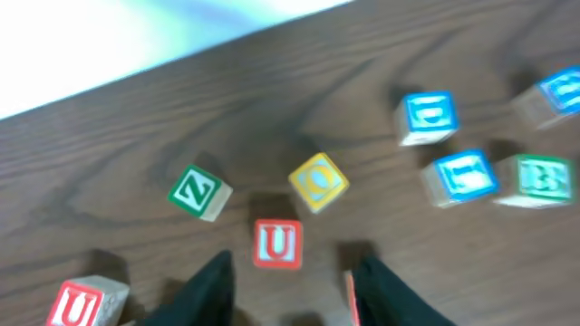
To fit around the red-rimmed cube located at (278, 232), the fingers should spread 0.031 m.
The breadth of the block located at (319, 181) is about 0.032 m.
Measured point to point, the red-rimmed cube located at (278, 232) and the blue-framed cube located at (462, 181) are 0.126 m apart.
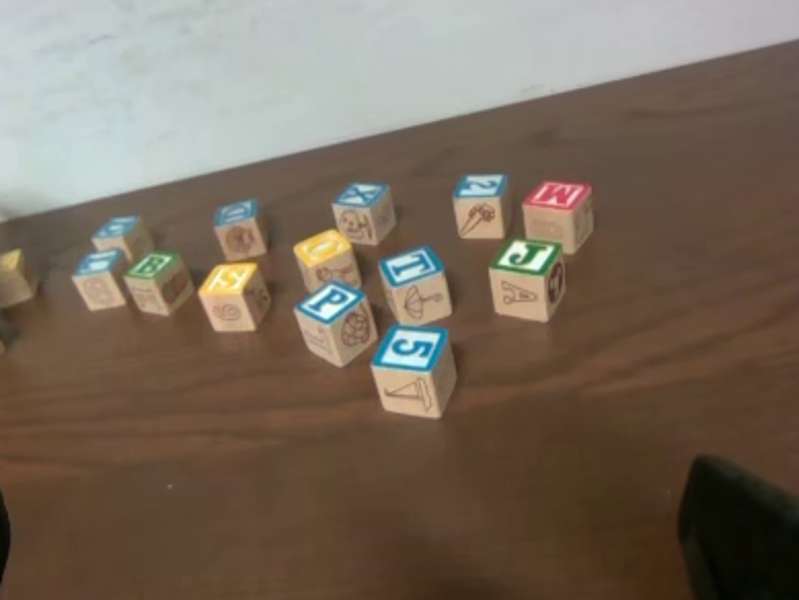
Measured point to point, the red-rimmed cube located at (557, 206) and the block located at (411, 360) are 0.141 m apart.
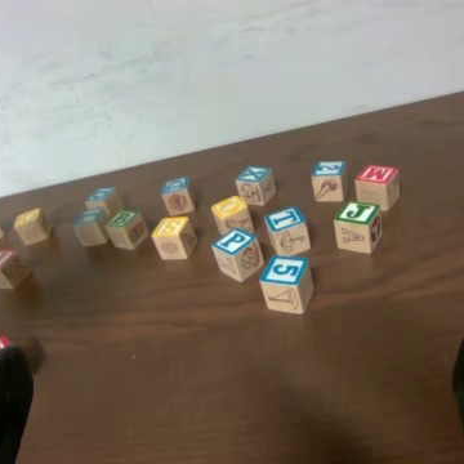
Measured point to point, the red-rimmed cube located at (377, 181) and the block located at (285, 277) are 0.141 m apart.
